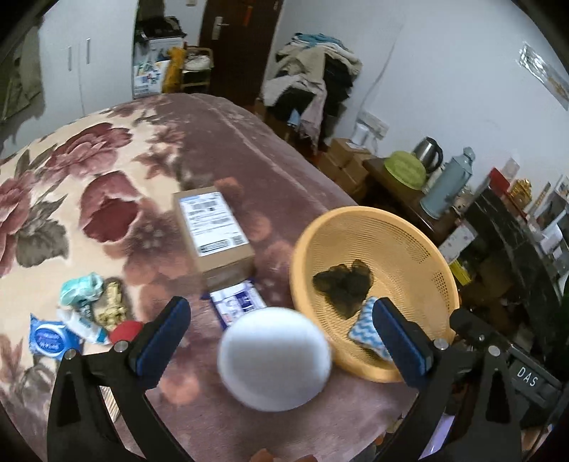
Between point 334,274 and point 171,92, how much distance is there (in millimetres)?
1659

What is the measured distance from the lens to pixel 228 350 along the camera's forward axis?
161 mm

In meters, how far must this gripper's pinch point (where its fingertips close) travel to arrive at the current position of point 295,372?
0.080

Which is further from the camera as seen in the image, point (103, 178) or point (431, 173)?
point (431, 173)

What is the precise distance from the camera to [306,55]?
1066 mm

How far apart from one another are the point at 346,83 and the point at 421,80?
543 millimetres

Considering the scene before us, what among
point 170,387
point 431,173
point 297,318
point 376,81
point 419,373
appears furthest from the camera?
point 376,81

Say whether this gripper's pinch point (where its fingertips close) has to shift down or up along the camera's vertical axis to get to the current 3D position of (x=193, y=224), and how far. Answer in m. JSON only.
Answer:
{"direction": "up", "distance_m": 0.054}

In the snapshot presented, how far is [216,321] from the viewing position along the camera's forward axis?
0.302m

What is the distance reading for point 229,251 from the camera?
0.994ft

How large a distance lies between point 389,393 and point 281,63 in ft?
5.896

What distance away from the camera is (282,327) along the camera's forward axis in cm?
18.2

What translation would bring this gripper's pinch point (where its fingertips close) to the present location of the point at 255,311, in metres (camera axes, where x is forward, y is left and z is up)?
(0.062, 0.026, -0.033)

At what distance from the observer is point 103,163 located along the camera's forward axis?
0.444 metres

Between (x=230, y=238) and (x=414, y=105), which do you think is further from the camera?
(x=414, y=105)

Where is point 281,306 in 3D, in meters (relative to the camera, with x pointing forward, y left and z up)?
(0.340, 0.004, -0.111)

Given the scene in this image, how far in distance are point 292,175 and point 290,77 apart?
3.948 ft

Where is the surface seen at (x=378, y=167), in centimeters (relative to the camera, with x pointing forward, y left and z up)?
(98.0, -46.8, 34.4)

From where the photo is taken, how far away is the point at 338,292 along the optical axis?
326mm

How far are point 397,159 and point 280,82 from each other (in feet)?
3.153

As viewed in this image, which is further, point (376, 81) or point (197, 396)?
point (376, 81)

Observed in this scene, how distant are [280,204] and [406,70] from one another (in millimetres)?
1374

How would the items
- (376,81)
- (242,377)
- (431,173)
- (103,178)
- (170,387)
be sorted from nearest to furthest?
(242,377)
(170,387)
(103,178)
(431,173)
(376,81)

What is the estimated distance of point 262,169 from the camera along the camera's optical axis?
52.6cm

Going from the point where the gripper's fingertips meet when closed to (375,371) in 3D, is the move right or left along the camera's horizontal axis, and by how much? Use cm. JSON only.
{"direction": "right", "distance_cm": 10.0}

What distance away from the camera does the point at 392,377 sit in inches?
7.36

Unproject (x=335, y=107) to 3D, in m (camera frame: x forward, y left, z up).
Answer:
(1.333, -0.362, 0.918)
